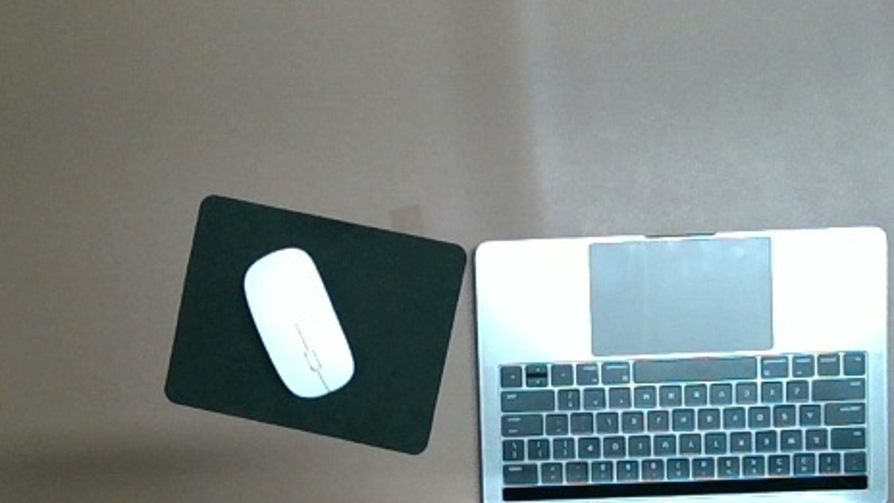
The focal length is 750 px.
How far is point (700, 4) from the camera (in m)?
0.545
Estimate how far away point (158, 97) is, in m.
0.561
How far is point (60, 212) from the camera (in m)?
0.567
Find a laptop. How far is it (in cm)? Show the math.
Pixel: (683, 390)
Opposite edges: (480, 421), (886, 406)
Size in pixels = √((886 − 480)² + (421 − 406)²) = 406 px
Physical size ≈ 30.1 cm
Depth = focal length × physical size ÷ size in pixels = 750 × 30.1 ÷ 406 = 55.6 cm
